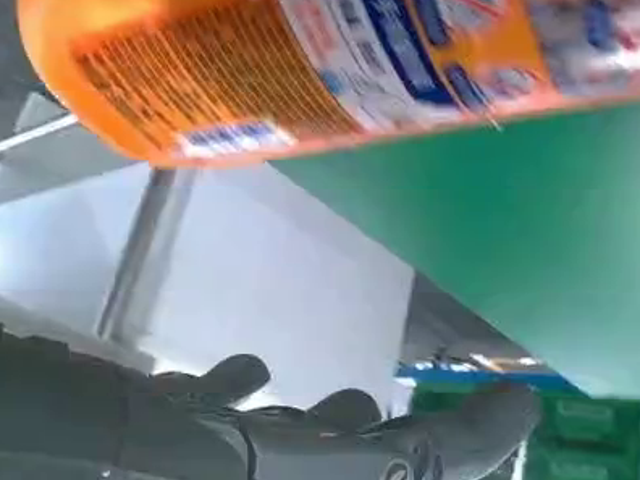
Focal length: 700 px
Depth to the surface at 181,50, please. Answer in a sentence.
=> Along the camera's viewing axis, the surface at 181,50 is 163 millimeters out.
Depth to the surface at 519,469, please. Answer in a sentence.
=> Along the camera's viewing axis, the surface at 519,469 is 2635 millimeters out.
Depth to the surface at 227,7, please. Answer in a sentence.
=> Along the camera's viewing axis, the surface at 227,7 is 151 millimeters out.
Depth to the surface at 197,13, please. Answer in a sentence.
=> Along the camera's viewing axis, the surface at 197,13 is 155 millimeters out.
Depth to the surface at 526,80, please. Answer in a sentence.
=> Along the camera's viewing axis, the surface at 526,80 is 147 millimeters out.
Depth to the surface at 278,94, please. Answer in a sentence.
=> Along the camera's viewing axis, the surface at 278,94 is 166 millimeters out.
Is the separation between the surface at 143,110 and the camera under 100 millimeters? Yes or no?
=> no
